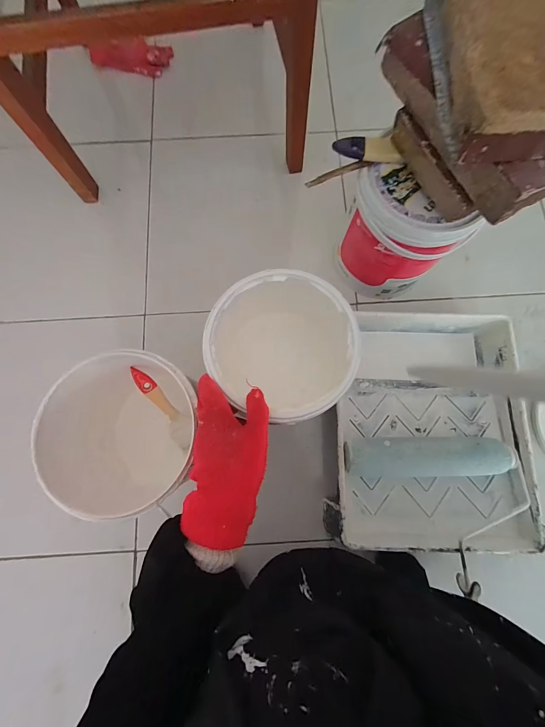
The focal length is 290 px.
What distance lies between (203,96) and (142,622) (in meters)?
0.95

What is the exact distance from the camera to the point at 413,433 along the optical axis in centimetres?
47.0

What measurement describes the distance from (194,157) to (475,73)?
0.53 m

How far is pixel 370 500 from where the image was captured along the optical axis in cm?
44.0

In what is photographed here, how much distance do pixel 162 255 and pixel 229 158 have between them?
9.86 inches

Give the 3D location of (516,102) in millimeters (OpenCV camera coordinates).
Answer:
(183, -196, 216)

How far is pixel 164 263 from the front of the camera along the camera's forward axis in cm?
59.7

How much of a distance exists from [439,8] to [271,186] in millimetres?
385

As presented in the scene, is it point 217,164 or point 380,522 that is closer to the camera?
point 380,522

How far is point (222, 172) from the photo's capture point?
611mm

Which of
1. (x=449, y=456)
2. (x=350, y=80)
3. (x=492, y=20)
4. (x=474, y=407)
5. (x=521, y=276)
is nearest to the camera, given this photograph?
(x=492, y=20)

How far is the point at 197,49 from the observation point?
0.68 metres

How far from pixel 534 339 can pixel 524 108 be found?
448 millimetres

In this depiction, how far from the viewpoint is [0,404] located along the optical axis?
610 millimetres

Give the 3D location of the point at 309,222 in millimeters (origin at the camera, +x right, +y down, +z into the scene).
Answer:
(82, -311, 635)

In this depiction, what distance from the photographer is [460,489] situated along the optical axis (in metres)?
0.45

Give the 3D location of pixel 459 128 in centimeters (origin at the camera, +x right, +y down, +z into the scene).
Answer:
(16.3, -20.5, 25.1)

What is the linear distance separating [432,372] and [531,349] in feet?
0.60

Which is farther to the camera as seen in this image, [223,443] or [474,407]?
[474,407]

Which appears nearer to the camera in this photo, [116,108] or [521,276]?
[521,276]

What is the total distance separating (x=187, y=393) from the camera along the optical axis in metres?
0.32

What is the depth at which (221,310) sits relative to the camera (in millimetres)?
342

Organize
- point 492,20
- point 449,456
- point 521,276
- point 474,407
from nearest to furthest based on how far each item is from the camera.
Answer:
point 492,20, point 449,456, point 474,407, point 521,276
